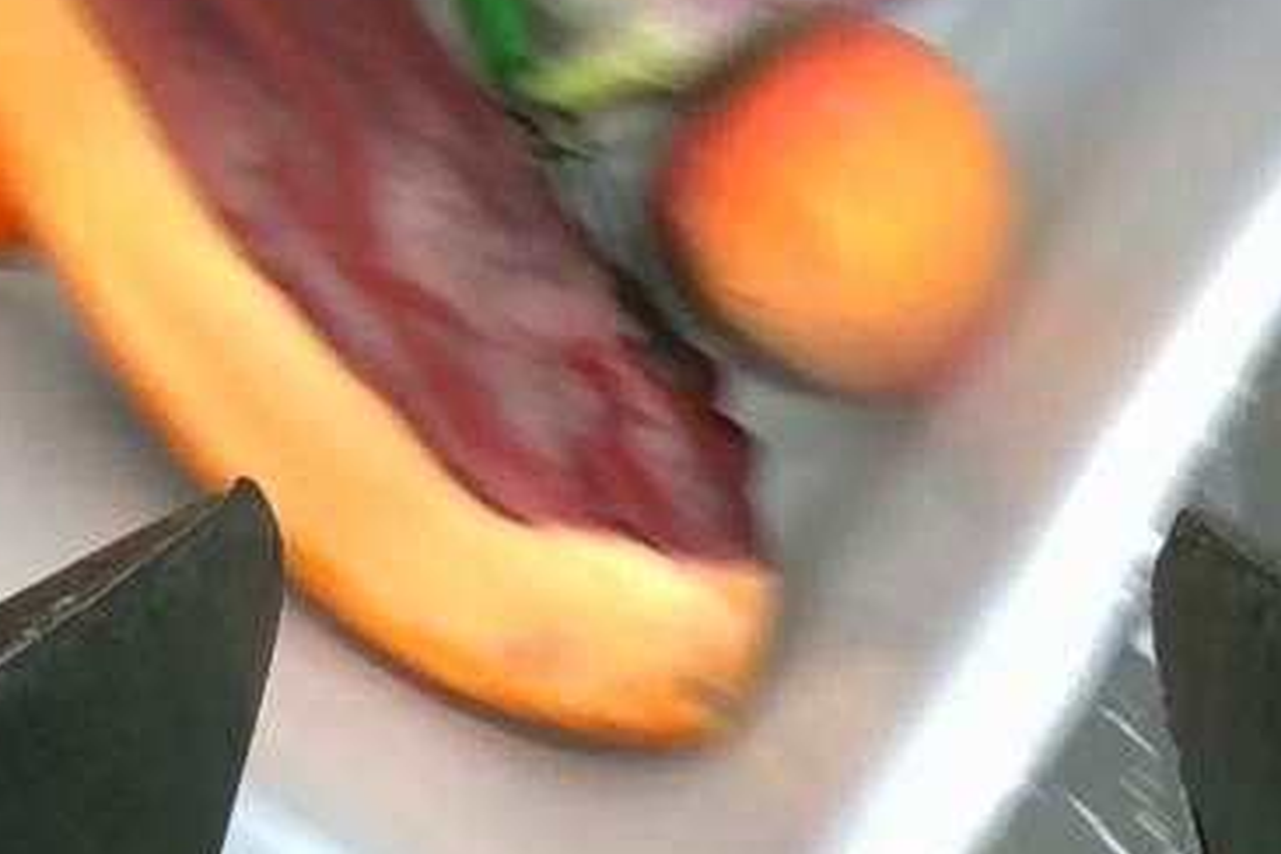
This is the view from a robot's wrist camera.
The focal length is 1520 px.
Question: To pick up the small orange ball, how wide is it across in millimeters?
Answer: 67

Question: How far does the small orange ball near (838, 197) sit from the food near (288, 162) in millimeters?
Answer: 96

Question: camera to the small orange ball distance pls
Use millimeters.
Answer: 273

